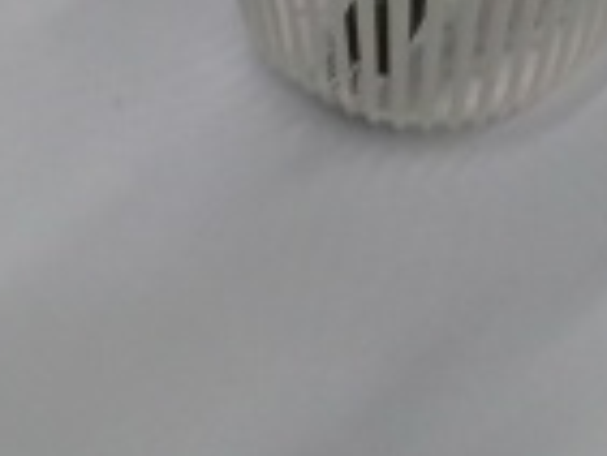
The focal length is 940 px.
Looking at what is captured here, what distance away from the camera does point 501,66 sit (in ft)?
0.74

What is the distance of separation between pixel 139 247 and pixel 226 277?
0.03 meters

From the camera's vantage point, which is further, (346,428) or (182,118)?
(182,118)

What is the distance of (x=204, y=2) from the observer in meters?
0.28

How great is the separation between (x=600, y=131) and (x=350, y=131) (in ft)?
0.22

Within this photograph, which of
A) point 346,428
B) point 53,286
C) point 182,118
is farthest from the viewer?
point 182,118

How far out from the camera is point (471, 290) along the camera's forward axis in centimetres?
23.4

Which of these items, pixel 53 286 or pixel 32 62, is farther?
pixel 32 62

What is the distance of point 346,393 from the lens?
0.740 ft

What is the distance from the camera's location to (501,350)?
0.747 ft

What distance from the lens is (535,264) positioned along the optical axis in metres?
0.24

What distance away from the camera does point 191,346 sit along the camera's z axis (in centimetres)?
23.3

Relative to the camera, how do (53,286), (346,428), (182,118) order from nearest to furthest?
(346,428), (53,286), (182,118)

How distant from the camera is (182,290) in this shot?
0.24m

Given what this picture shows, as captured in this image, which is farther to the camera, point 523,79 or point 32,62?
point 32,62

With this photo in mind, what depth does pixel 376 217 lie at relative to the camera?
0.24 metres

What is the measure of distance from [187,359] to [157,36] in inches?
4.02

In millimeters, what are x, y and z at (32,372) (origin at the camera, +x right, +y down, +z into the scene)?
(-68, 36, 233)

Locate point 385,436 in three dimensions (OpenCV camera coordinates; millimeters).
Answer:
(18, 48, 221)

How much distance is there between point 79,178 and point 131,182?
0.050 ft

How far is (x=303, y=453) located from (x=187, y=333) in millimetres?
41

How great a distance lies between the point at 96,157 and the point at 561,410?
138 mm

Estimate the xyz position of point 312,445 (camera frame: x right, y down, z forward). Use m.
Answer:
(0.002, 0.050, 0.221)
